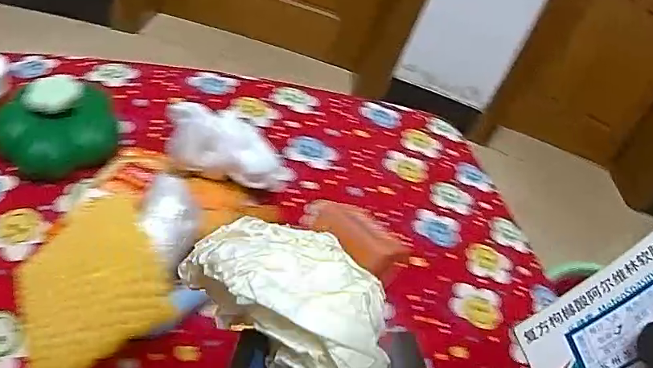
**Sliding the camera sideways to get the white tissue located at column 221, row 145 out of the shot quickest, which way should it move, left or right?
A) left
B) right**
B) right

**Taking x to grow rightward, would the offset dx = x_centre - x_object for the white tissue be positive or negative?
A) positive
B) negative**
A) positive

